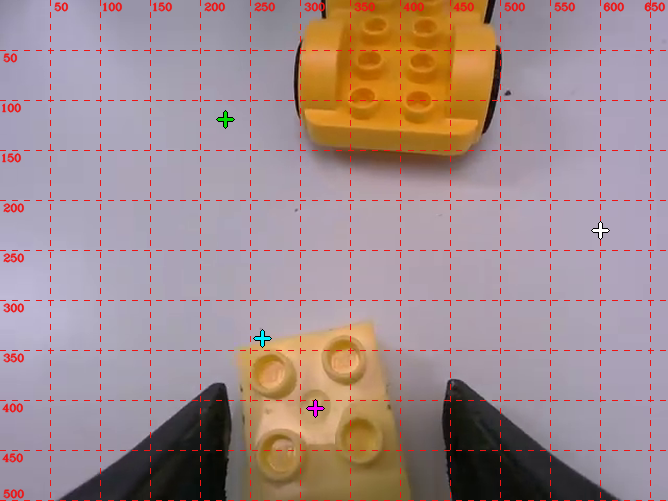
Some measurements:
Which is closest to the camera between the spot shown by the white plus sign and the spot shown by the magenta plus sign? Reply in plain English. Should be the spot shown by the magenta plus sign.
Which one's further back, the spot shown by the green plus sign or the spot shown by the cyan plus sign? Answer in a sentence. The spot shown by the green plus sign is the farther one.
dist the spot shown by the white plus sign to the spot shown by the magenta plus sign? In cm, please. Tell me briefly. Close to 9.8 cm.
